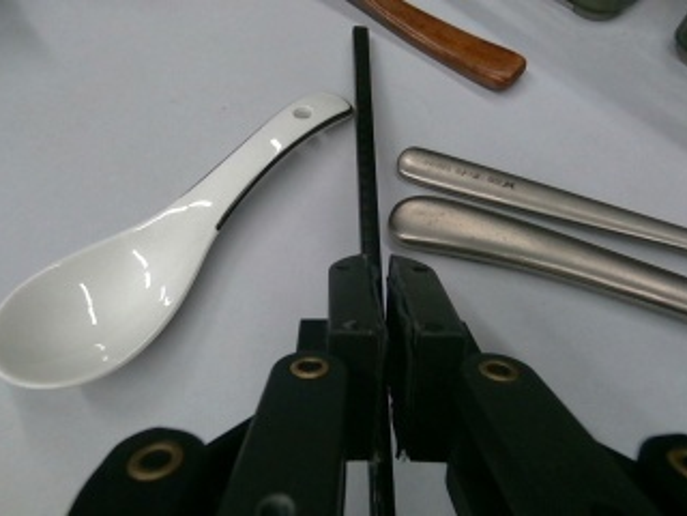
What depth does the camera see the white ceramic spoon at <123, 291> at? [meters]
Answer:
About 0.134 meters.
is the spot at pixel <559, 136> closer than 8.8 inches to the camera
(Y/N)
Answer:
Y.
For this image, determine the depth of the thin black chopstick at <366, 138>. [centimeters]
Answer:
About 15.8 centimeters.
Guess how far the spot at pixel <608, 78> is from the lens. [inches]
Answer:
About 6.5 inches.
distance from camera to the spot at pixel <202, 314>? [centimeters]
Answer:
About 14.0 centimeters.
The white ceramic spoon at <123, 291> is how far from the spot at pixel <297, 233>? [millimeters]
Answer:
About 55 millimeters.
